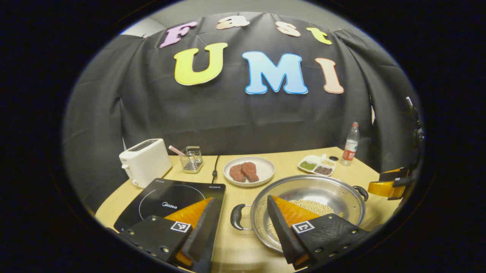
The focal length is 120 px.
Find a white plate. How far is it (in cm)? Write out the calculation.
Pixel: (265, 167)
Edges: (223, 171), (274, 171)
Size in pixels = 274 - 223 = 51 px
True size ≈ 21.7 cm
Depth = focal length × true size / size in pixels = 120 × 21.7 / 51 = 51.1 cm
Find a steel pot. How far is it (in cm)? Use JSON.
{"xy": [321, 189], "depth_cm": 28.0}
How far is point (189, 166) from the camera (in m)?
0.508
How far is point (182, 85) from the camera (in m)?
0.589
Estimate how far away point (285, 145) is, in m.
0.712
